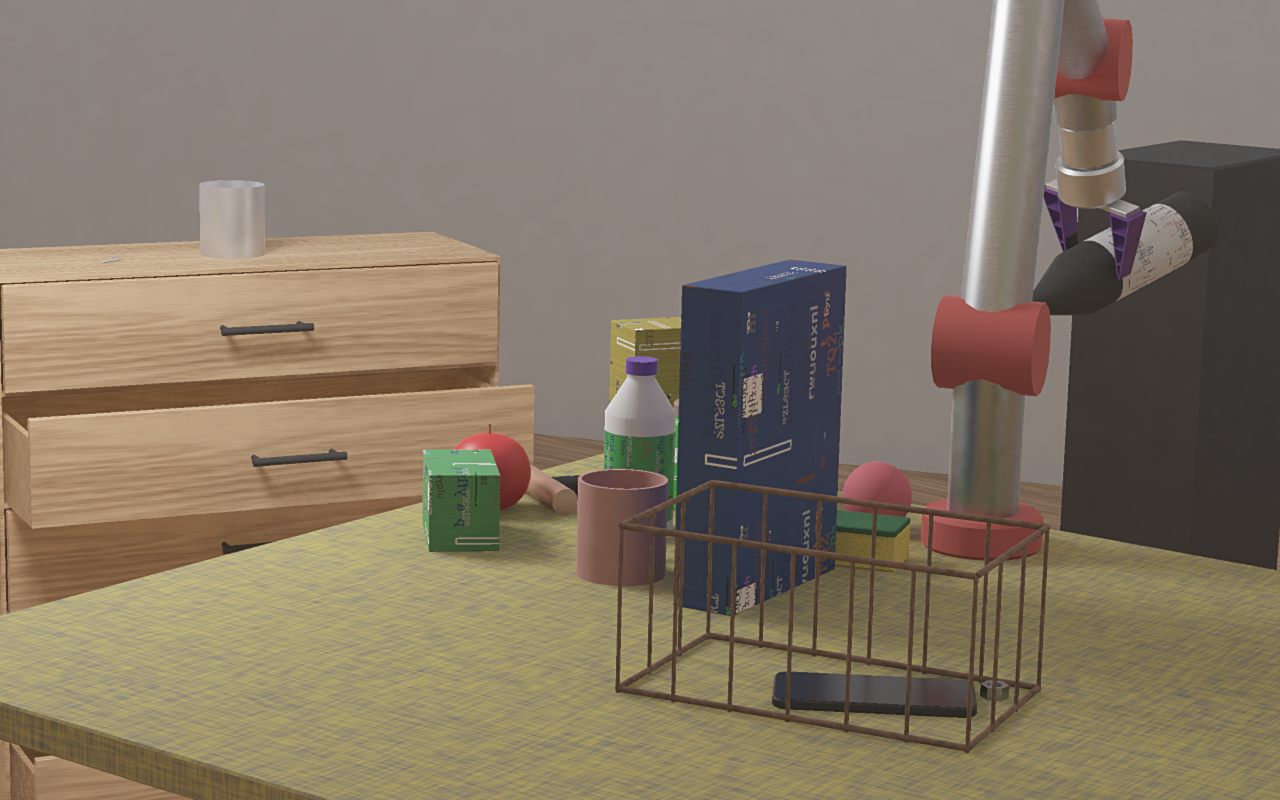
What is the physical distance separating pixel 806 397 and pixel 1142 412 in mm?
1740

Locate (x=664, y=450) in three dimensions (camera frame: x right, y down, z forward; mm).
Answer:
(23, 47, 2526)

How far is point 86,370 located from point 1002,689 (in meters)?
1.799

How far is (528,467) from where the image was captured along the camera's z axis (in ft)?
8.595

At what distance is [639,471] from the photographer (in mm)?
2429

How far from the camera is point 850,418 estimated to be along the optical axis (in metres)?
5.951

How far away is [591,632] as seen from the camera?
223.0 cm

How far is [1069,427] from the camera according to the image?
4064 millimetres

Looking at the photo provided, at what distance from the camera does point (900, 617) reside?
7.535 ft

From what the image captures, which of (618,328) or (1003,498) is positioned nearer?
(1003,498)

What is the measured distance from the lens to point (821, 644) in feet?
7.256

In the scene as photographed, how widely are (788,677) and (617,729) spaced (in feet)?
0.438

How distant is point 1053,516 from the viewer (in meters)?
5.540

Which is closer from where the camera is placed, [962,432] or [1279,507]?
[962,432]

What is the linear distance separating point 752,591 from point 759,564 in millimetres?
24

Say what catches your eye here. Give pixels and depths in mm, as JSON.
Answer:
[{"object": "mug", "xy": [601, 521], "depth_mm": 2367}, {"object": "nut", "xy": [1000, 691], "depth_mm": 2071}]

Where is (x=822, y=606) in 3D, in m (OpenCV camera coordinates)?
(0.158, 0.178, 2.325)

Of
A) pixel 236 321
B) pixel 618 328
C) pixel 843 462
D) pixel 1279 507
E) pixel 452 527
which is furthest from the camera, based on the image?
pixel 843 462
